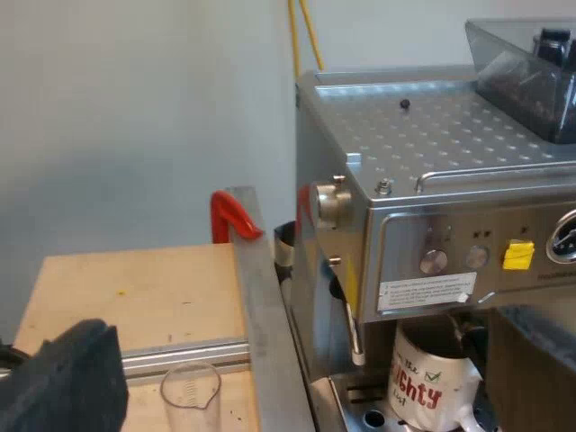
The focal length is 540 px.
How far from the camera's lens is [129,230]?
4.336 ft

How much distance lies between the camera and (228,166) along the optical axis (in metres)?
1.287

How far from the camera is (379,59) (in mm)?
1247

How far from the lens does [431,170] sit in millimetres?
367

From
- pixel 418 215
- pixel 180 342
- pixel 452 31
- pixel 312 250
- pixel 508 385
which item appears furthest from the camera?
pixel 452 31

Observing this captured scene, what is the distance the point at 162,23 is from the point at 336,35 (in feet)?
1.209

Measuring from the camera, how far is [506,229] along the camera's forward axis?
0.362 m

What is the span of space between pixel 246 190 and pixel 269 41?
0.423 m

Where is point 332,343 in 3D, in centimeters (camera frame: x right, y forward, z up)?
(3.7, 54.0, -11.3)

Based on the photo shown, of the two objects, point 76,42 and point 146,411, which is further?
point 76,42

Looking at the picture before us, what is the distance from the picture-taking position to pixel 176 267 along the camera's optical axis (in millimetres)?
792

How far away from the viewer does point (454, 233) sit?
35.4cm

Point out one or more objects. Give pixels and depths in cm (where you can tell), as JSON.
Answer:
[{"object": "bench", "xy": [135, 297], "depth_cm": 73.5}, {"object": "steel espresso machine", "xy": [405, 180], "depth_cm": 35.5}, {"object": "mug", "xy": [430, 382], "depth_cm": 47.6}, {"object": "clear measuring glass", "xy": [191, 396]}]

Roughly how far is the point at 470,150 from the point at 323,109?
0.128 metres

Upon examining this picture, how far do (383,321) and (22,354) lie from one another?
1.296 ft

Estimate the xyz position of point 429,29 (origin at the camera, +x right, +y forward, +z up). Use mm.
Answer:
(301, 1233, 450)

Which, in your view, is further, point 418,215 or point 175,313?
point 175,313

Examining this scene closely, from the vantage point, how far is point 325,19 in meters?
1.176
